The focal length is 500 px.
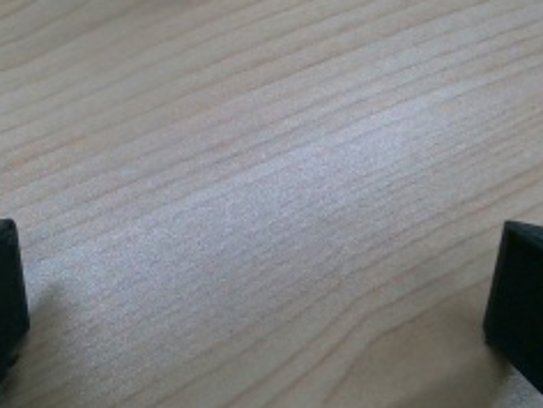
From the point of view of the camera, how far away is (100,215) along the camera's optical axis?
0.342ft

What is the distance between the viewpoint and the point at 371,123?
124 mm

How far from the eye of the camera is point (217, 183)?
0.366 ft

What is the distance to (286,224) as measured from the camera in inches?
4.29

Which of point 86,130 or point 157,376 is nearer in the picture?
point 157,376

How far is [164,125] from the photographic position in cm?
11.7

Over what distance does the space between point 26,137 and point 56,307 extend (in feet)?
0.14

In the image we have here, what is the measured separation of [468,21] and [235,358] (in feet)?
0.36

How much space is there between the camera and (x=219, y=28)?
0.13m

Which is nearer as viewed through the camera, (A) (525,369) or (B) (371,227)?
(A) (525,369)

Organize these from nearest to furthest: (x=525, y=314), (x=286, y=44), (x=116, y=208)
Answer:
(x=525, y=314) < (x=116, y=208) < (x=286, y=44)

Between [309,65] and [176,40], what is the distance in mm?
36

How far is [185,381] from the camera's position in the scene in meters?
0.09

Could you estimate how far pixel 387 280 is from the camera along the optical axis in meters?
0.11

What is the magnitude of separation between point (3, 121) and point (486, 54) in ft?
0.41

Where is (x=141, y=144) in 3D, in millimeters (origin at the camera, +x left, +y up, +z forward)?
(31, 14, 114)

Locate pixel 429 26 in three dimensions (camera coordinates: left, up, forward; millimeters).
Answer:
(-42, 48, 142)

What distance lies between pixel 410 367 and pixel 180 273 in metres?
0.05

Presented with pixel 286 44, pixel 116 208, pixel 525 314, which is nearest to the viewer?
pixel 525 314

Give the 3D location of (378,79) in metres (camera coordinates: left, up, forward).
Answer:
(-0.026, 0.031, 0.131)

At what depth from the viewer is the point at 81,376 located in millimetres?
89

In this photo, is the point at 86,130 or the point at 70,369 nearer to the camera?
the point at 70,369
